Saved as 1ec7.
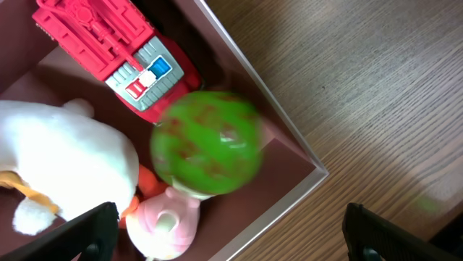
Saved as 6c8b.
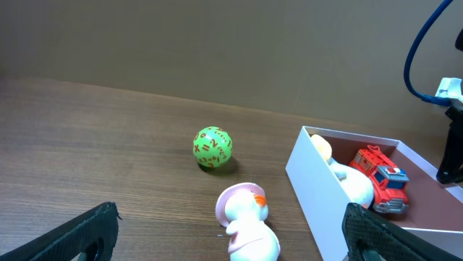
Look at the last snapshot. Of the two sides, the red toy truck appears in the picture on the right.
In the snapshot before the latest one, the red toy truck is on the left.
